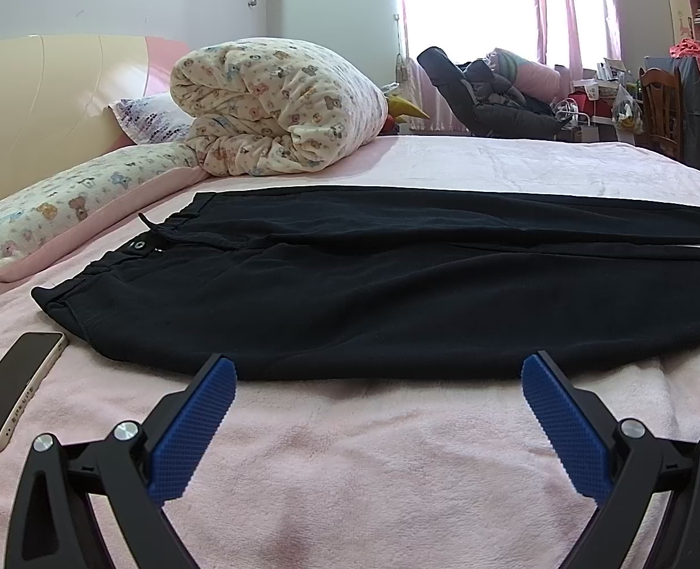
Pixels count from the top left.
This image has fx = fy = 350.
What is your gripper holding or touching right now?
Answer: Nothing; the jaws are open and empty.
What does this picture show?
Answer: A pair of black drawstring pants is laid out on a bed with a pink cover, with a phone nearby and a bundled patterned quilt behind it.
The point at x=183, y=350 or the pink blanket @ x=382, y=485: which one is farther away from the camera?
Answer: The point at x=183, y=350.
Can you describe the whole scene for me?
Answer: I'm looking across a bed with a soft pink cover, where black pants lie flat and a phone sits at the left edge. Behind them are a bundled quilt with a cartoon print, a pillow and a cream and pink headboard. Further back there is a bright window with pink curtains, a dark padded seat piled with things, and a wooden chair by a cluttered surface.
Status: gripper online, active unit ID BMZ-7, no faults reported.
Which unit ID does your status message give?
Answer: BMZ-7
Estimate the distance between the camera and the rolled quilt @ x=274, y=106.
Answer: 27.4 inches.
